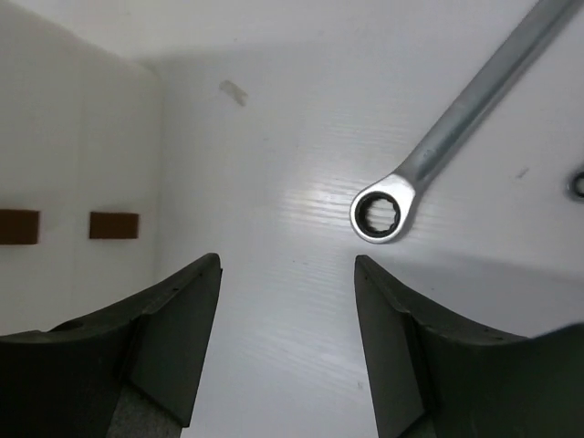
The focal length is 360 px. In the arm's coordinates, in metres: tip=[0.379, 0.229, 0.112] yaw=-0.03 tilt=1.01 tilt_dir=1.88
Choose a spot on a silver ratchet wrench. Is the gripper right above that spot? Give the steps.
Silver ratchet wrench: pixel (465, 108)
Spot straight below the gripper: (361, 252)
Gap right in the picture: about 0.065 m
Gap up in the picture: about 0.086 m
Picture right, in the arm's axes = (cos(yaw), sin(yaw)) = (cos(-0.03), sin(-0.03)) = (1.000, -0.030)
Picture up, in the arm's axes = (-sin(yaw), cos(yaw)) = (0.030, 1.000)
Move = gap right * picture right + gap up * picture up = 0.065 * (1.000, -0.030) + 0.086 * (0.030, 1.000) = (0.068, 0.084) m
Goal = tip + move = (0.379, 0.229) + (0.068, 0.084) = (0.447, 0.313) m
Distance to move = sqrt(0.068^2 + 0.084^2) = 0.108 m
Lined up (within 0.02 m)? 0.108 >= 0.02, so no
